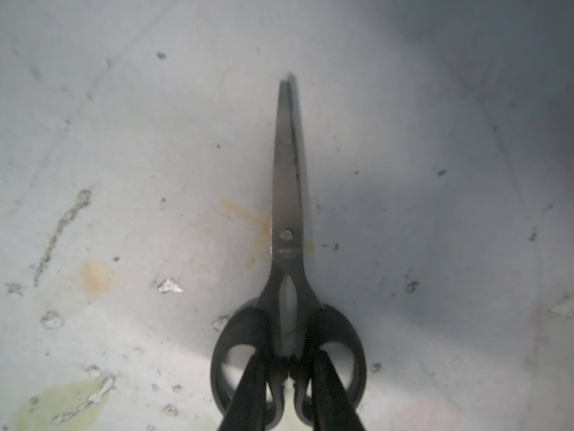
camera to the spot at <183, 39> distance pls Approximately 0.066 meters.
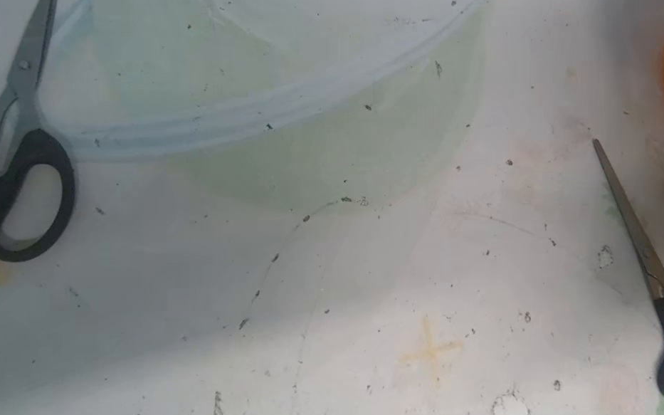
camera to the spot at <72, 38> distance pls Approximately 0.241 meters.
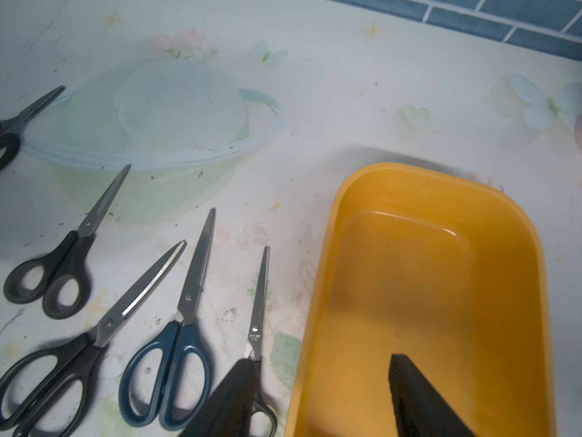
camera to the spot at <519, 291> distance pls Approximately 0.179 meters.
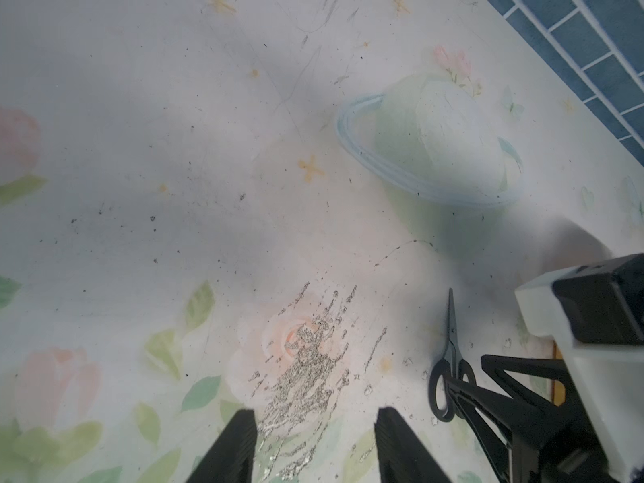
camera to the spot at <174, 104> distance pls Approximately 0.192 meters.
